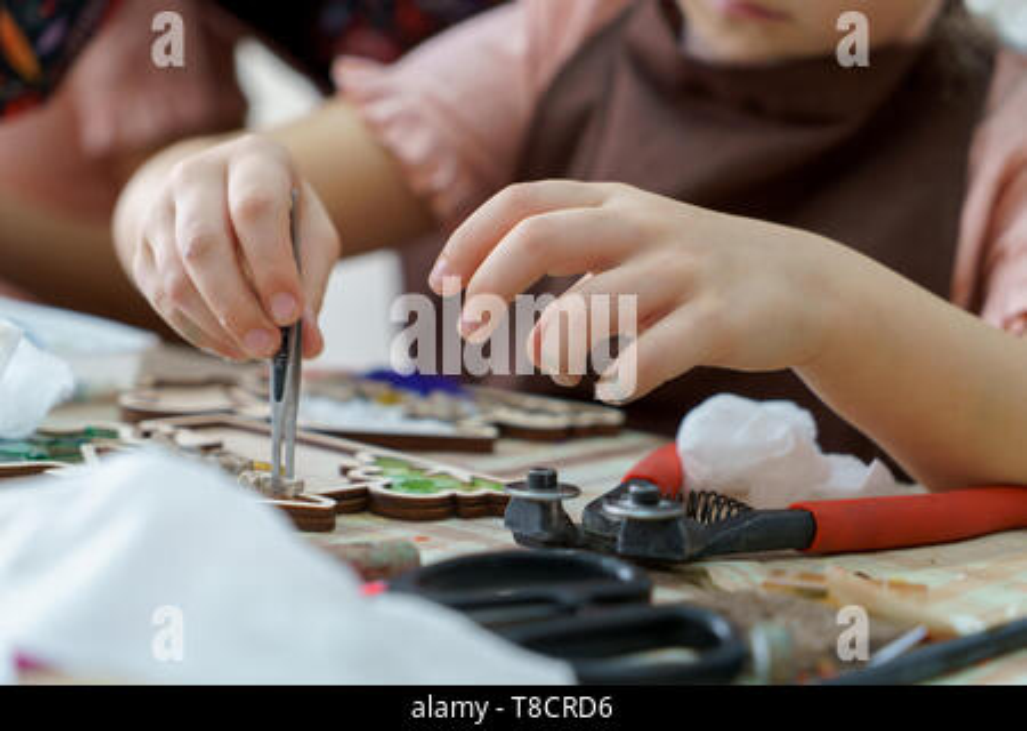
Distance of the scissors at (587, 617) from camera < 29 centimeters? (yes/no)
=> no
